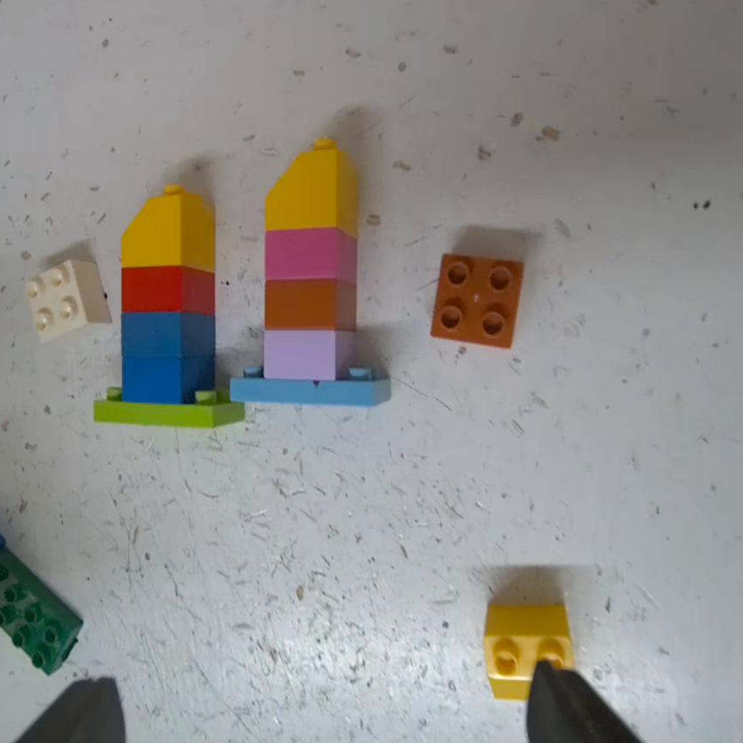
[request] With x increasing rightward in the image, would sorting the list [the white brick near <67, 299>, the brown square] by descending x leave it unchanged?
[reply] no
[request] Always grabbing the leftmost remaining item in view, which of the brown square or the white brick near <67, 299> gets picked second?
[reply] the brown square
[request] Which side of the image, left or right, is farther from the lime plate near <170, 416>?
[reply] right
